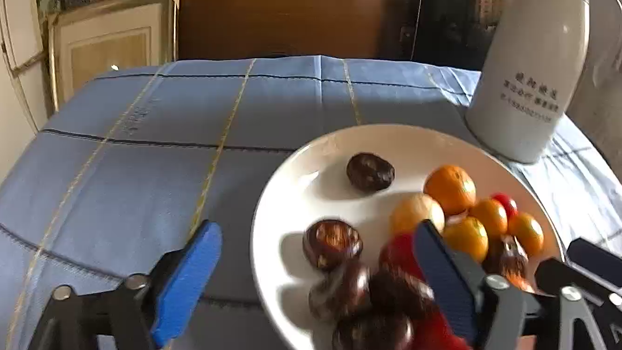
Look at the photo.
Along the image's vertical axis, the white thermos jug is displaced from the orange at <451, 186> in this direction: up.
Left/right direction to push the orange at <451, 186> to the white shallow dish at <311, 188>: left.
With respect to the white thermos jug, the white shallow dish at <311, 188> is positioned to the left in the frame.
Carrying the dark brown fruit at <370, 173> to the white thermos jug means a horizontal move to the right in the frame.
the on-screen vertical direction for getting the white thermos jug to the dark brown fruit at <370, 173> is down
